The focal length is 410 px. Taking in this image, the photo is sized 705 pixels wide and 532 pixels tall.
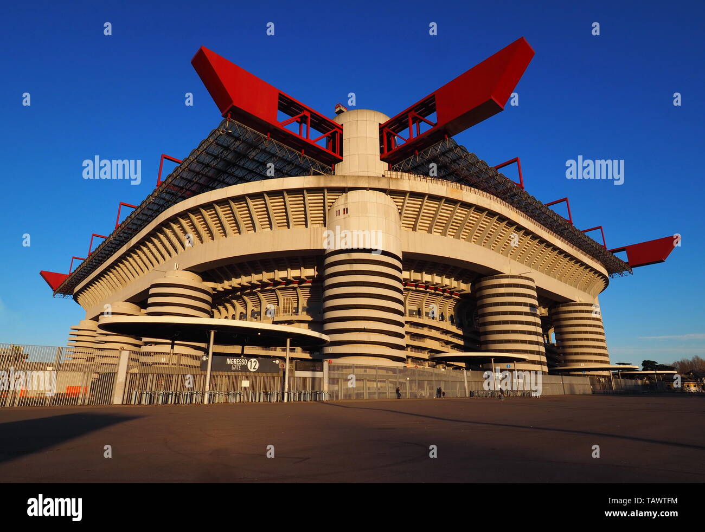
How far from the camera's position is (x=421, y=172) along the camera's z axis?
5419 cm

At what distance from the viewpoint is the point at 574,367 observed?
66.1 metres

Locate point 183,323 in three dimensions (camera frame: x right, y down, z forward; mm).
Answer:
(-10212, 3459, 24828)

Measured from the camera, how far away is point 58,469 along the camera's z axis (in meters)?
5.51

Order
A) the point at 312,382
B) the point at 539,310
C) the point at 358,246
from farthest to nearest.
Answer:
the point at 539,310
the point at 358,246
the point at 312,382

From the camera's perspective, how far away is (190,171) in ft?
165

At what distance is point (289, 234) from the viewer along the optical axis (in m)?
47.3

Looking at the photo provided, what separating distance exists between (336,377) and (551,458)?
84.1 feet

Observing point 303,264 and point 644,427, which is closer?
point 644,427

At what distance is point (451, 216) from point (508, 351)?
727 inches

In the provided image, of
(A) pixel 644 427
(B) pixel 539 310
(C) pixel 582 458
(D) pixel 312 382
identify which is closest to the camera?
(C) pixel 582 458

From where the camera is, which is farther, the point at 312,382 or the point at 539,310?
the point at 539,310

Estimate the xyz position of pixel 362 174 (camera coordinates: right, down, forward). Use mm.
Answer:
(1191, -10911, 48750)

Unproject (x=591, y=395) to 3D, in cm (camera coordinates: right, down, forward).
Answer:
(2839, 1537, 4881)

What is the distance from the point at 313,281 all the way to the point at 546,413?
117 feet

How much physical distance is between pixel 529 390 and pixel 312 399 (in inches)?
1046

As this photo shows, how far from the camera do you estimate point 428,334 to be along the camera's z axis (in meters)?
52.2

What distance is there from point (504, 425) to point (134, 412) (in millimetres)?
14128

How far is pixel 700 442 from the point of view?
27.3 ft

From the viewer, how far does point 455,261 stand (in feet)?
166

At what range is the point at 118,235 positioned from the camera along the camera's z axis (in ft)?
220

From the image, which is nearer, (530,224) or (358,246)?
(358,246)

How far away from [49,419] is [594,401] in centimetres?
3151
